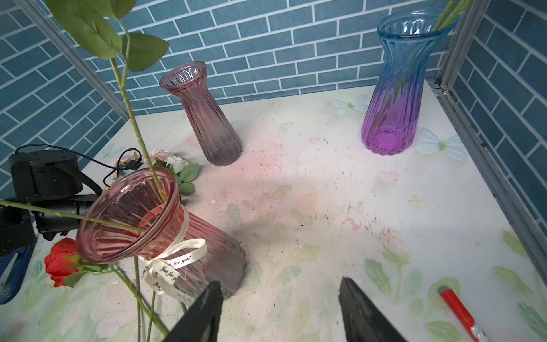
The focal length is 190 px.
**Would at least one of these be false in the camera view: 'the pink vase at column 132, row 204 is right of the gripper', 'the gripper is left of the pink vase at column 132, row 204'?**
Yes

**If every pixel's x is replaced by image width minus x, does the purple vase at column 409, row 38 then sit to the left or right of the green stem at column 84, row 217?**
Left

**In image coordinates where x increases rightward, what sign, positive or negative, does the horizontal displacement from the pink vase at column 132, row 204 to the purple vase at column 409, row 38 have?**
Positive

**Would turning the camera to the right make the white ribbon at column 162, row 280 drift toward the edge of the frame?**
Yes

